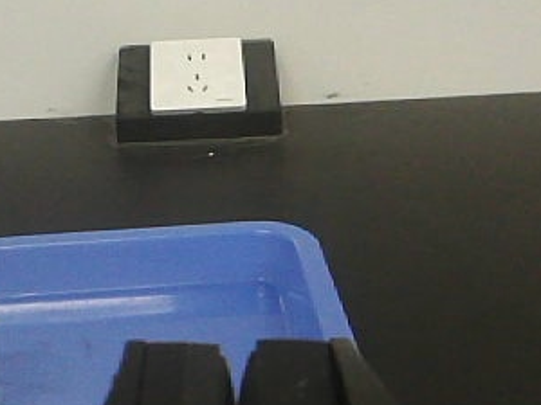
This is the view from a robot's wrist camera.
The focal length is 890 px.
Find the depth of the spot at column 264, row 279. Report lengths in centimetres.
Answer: Approximately 53.6 cm.
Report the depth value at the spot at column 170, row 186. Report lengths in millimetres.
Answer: It's 684 mm away.
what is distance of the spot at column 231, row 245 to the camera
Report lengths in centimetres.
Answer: Depth: 53.2 cm.
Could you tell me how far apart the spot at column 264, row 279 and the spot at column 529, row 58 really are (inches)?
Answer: Roughly 18.1 in in a straight line.
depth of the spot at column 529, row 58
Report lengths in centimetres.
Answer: Around 87.0 cm.
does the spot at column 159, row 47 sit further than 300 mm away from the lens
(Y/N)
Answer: Y.
